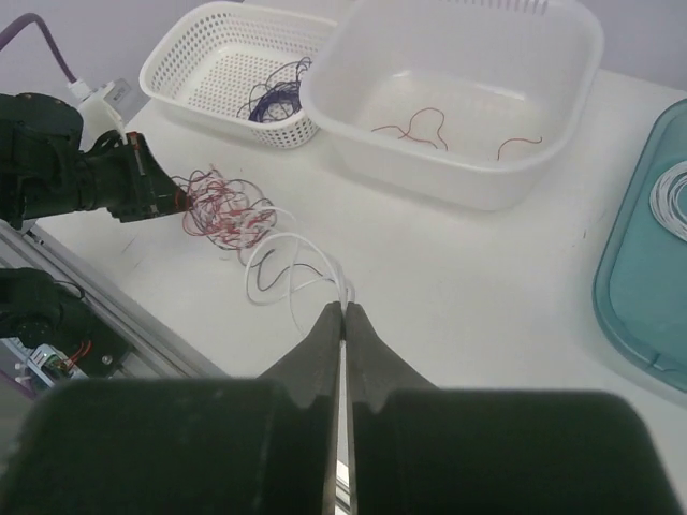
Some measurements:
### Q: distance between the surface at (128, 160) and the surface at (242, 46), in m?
0.476 meters

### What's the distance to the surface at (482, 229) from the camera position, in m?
0.590 meters

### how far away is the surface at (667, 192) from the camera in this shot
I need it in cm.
55.7 centimeters

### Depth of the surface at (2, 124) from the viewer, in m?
0.342 meters

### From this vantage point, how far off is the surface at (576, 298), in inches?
20.8 inches

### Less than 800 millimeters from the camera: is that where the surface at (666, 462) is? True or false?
True

